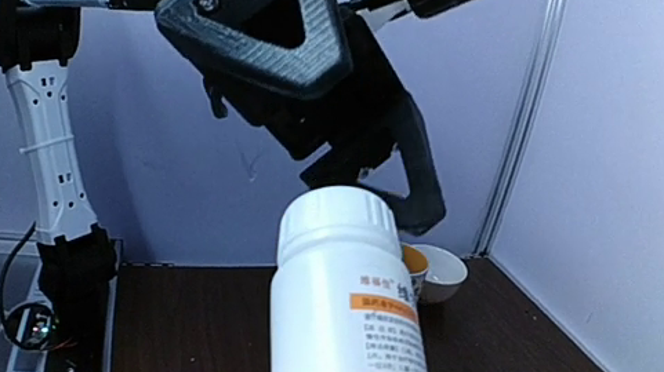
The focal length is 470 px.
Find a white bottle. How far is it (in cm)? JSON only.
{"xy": [345, 321], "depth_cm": 8.3}
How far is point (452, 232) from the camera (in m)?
0.947
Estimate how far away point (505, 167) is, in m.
0.919
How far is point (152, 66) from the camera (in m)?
0.634
